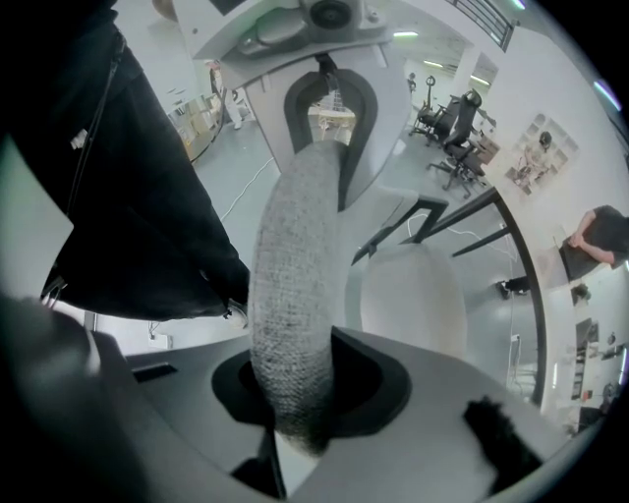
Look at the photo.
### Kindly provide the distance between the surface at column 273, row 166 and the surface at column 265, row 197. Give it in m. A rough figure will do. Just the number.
0.40

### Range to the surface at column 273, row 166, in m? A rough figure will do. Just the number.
1.20

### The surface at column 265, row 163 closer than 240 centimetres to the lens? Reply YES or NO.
YES.

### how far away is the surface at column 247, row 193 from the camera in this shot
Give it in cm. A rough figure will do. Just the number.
106

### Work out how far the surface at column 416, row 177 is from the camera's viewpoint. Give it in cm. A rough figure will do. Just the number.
134

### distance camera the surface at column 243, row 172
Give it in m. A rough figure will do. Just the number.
1.18

